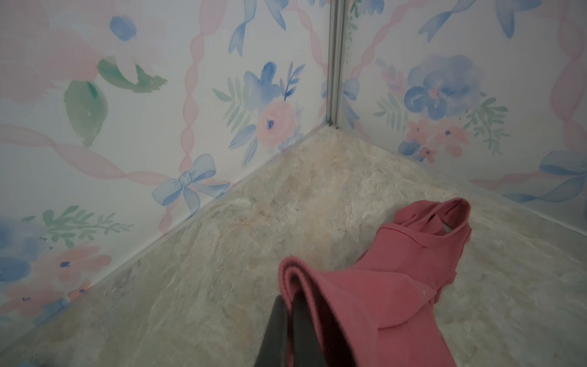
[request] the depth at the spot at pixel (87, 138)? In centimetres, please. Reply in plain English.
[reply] The z-distance from the camera to the spot at pixel (87, 138) is 31.3 cm.
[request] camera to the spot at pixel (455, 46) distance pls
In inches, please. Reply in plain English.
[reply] In this image, the depth of the spot at pixel (455, 46) is roughly 16.3 in.
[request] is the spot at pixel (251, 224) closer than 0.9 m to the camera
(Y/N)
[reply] Y
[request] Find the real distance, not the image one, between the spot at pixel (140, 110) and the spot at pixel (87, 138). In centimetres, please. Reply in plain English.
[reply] The actual distance between the spot at pixel (140, 110) and the spot at pixel (87, 138) is close to 8.4 cm.
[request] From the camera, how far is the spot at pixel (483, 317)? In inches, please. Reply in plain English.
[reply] In camera coordinates, the spot at pixel (483, 317) has a depth of 12.0 in.
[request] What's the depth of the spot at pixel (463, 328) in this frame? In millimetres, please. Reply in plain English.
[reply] In camera coordinates, the spot at pixel (463, 328) has a depth of 297 mm.
